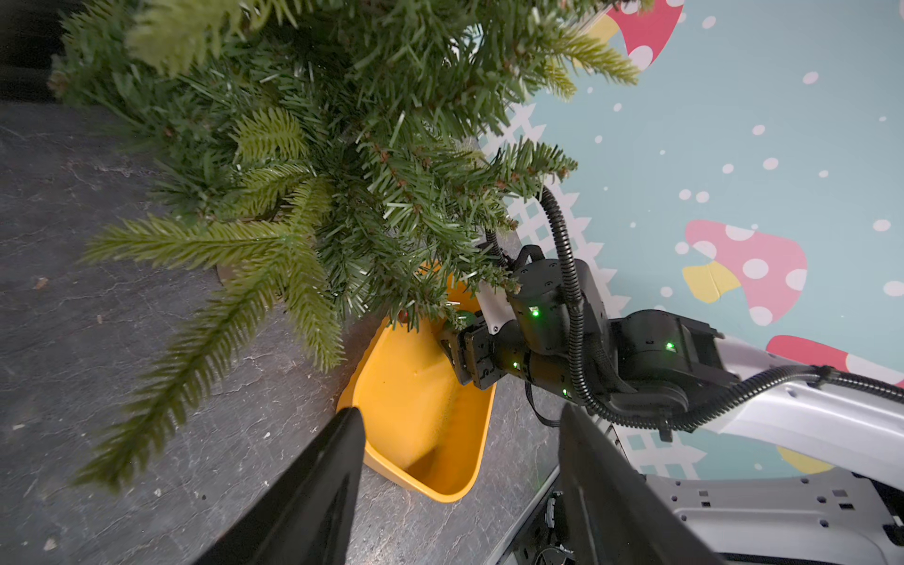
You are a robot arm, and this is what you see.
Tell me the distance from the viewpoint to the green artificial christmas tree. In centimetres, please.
20.4cm
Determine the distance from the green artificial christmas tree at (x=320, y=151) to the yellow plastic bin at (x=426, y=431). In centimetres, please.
31.4cm
